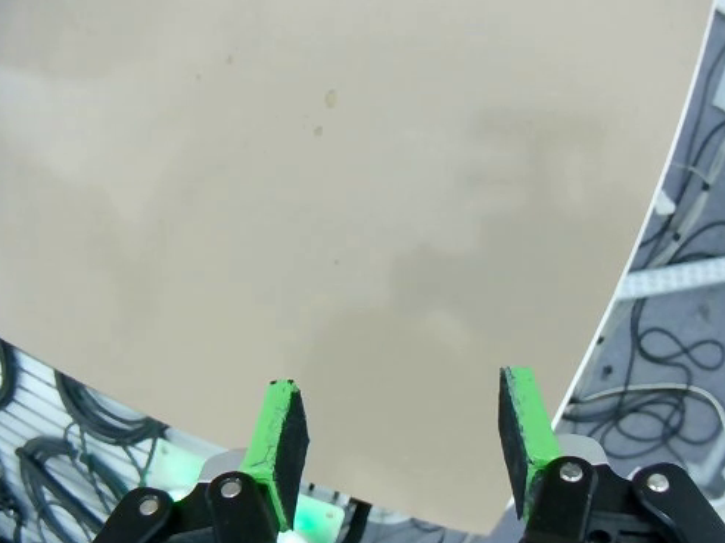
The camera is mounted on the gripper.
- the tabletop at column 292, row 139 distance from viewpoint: 34.9 cm.
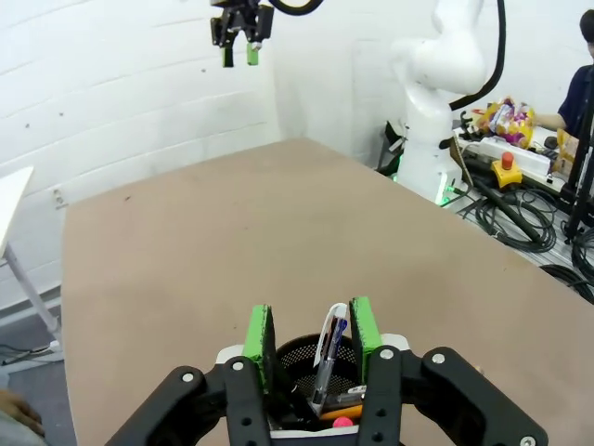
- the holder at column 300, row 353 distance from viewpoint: 22.4 cm.
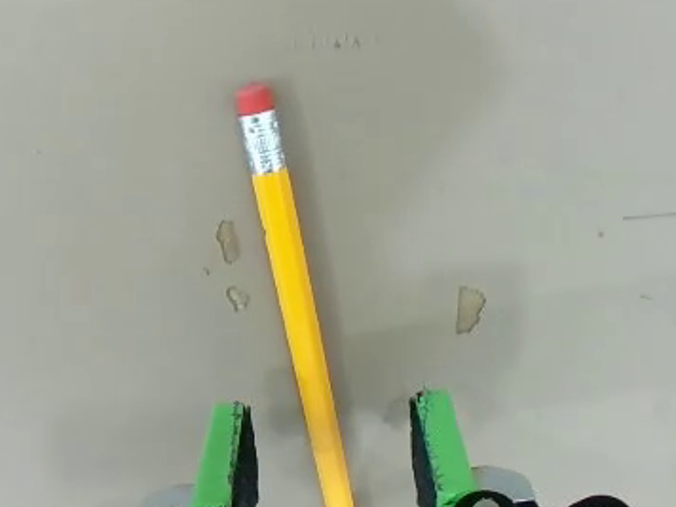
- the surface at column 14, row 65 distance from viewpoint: 12.9 cm.
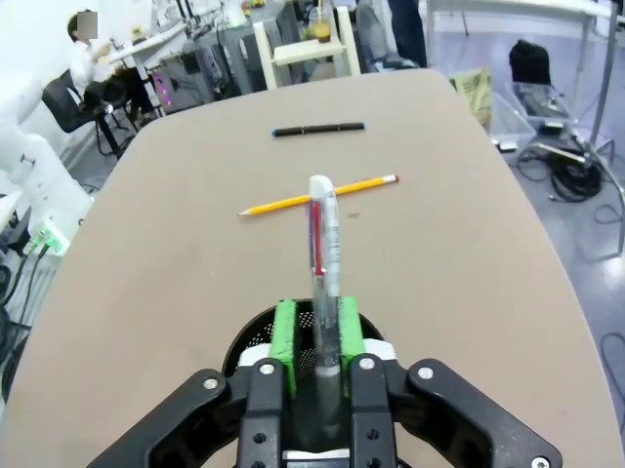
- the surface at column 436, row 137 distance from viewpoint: 42.9 cm.
